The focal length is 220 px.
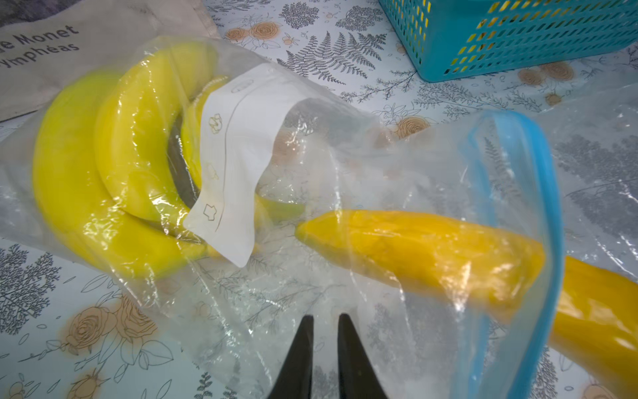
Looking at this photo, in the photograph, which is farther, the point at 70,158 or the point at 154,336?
the point at 154,336

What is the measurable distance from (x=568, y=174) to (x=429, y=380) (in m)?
0.230

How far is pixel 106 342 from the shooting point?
16.5 cm

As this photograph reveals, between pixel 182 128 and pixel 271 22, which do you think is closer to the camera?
pixel 182 128

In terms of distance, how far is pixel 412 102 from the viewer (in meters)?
0.261

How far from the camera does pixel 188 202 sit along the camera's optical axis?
0.158 meters

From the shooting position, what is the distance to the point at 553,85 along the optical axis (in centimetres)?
27.1

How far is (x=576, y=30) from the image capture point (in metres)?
0.236

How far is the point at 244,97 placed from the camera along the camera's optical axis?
0.140m

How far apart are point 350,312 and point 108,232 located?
0.168 metres

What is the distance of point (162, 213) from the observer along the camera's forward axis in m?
0.150

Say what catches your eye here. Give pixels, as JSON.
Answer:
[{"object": "clear zip-top bag", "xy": [549, 193]}]

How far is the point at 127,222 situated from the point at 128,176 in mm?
28

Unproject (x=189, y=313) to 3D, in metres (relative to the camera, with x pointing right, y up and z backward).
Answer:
(-0.102, -0.084, -0.173)

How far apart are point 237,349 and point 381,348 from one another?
10.5 centimetres

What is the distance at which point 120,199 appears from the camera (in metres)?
0.140

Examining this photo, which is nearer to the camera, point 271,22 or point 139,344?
point 139,344

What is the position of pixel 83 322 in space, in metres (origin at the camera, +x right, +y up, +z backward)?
(-0.182, -0.089, -0.170)
